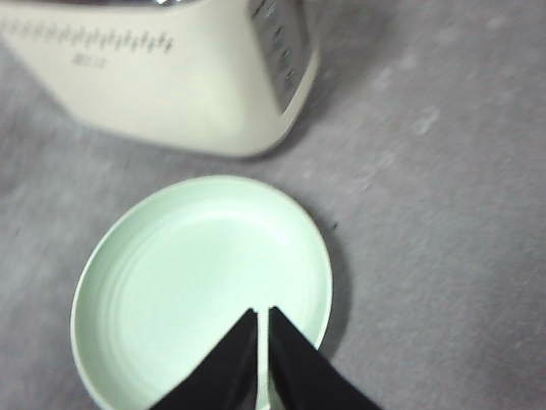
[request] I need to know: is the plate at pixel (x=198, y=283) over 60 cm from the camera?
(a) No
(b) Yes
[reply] a
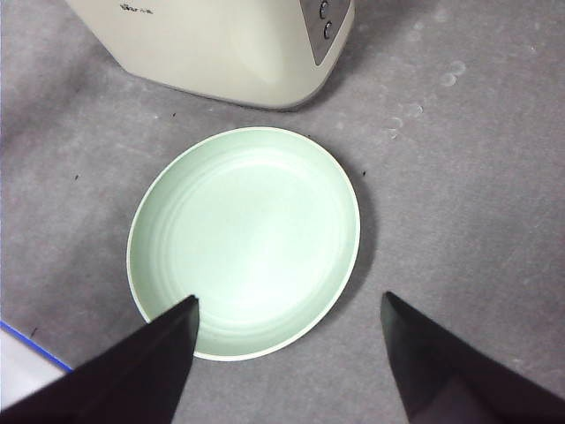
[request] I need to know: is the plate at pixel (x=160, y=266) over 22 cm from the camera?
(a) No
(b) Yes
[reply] b
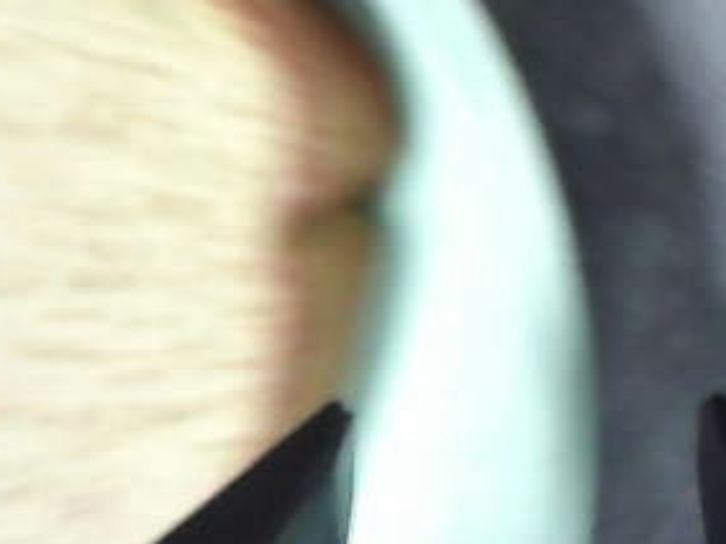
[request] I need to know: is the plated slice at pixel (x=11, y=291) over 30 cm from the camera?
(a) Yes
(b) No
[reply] b
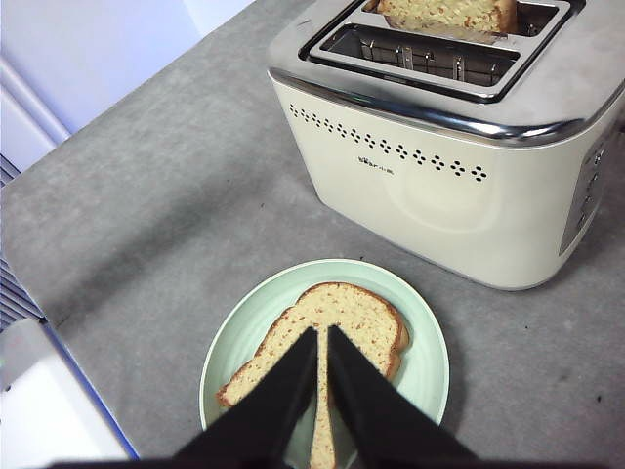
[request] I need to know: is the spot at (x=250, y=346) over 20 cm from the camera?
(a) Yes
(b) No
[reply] a
